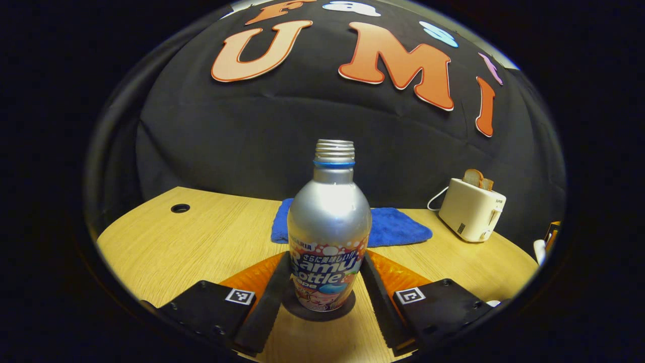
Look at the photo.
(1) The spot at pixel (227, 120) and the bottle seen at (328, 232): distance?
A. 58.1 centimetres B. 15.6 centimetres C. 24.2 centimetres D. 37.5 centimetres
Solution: D.
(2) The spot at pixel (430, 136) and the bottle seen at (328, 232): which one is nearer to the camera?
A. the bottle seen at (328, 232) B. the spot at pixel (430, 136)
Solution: A.
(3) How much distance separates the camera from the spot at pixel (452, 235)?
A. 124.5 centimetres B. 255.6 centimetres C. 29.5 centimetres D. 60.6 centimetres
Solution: C.
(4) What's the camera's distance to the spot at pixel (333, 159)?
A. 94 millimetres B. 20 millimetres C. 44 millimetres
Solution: A.
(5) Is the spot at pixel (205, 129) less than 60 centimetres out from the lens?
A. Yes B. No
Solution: A.
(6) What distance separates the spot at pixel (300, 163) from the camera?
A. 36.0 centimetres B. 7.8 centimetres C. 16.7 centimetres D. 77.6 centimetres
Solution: A.
